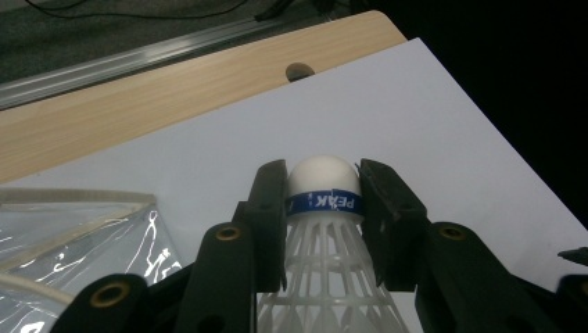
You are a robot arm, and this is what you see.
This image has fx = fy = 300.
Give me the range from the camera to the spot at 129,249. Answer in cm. 30.2
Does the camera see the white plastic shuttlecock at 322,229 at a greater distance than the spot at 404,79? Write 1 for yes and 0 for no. 0
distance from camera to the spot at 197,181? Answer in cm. 34.7
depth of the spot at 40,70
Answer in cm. 104.9
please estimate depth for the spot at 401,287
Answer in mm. 81
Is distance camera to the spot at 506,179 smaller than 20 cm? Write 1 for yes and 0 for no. 0
